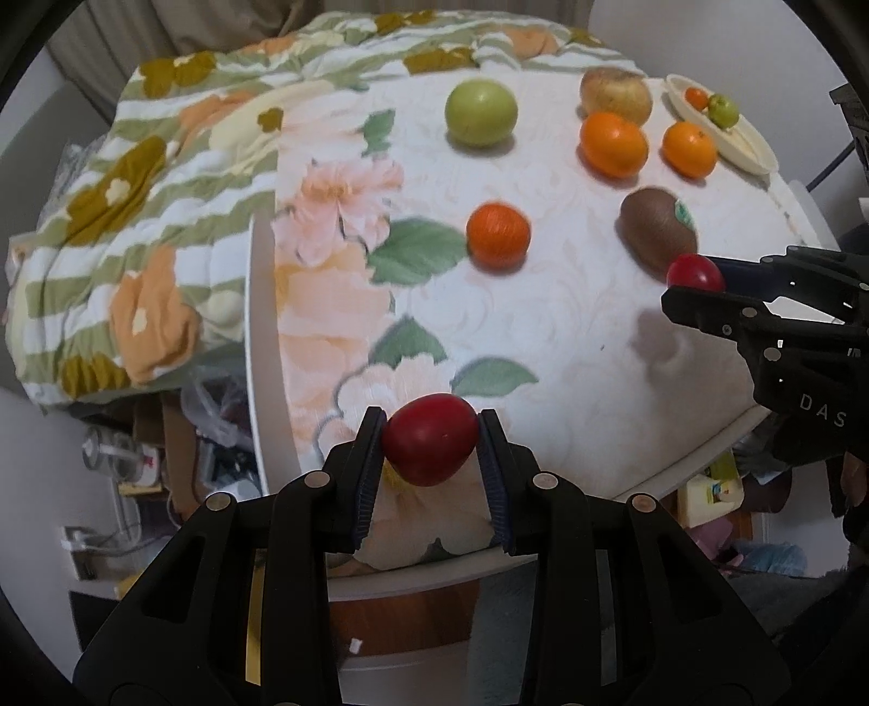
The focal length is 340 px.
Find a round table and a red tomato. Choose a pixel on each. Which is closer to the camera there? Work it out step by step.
Round table: at (543, 336), depth ≈ 17.1 cm
Red tomato: at (429, 445), depth ≈ 9.9 cm
Comparison: 9.9 < 17.1
Closer to the camera: red tomato
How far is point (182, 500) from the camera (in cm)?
54.0
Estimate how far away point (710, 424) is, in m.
0.147
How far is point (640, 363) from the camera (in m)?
0.164
